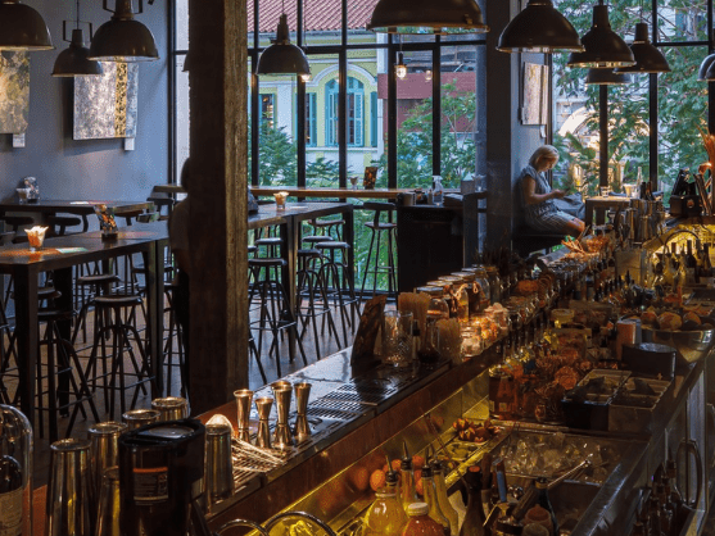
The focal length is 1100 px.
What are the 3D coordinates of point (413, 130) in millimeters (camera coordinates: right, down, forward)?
(649, -1589, 12581)

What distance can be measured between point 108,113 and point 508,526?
10284 mm

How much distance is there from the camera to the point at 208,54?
5.85 m

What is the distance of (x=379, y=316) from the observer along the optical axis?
13.0 feet

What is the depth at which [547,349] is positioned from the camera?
4.28m

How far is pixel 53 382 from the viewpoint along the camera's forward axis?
6.67 meters

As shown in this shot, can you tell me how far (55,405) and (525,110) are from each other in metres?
6.44

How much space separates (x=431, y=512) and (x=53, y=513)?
3.35ft

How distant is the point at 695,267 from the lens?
6831 millimetres

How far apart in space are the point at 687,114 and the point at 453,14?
31.8 feet

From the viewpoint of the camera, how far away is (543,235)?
36.3 ft

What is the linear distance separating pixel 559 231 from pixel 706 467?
6050mm

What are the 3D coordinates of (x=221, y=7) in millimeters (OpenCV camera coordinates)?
(-731, -1404, 5821)

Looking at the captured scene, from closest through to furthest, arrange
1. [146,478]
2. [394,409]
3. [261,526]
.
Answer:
1. [146,478]
2. [261,526]
3. [394,409]

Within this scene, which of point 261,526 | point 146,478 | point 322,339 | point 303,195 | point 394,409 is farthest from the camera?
point 303,195

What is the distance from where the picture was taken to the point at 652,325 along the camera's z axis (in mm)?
5234

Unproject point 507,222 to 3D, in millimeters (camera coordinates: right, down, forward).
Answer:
(1530, -468, 11220)

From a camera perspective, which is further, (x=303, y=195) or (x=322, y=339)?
(x=303, y=195)

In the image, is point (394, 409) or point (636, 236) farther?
point (636, 236)

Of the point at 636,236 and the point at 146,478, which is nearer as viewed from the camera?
the point at 146,478

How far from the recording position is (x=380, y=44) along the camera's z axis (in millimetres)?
12601

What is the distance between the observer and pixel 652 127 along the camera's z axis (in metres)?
12.4

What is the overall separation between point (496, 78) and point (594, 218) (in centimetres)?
173
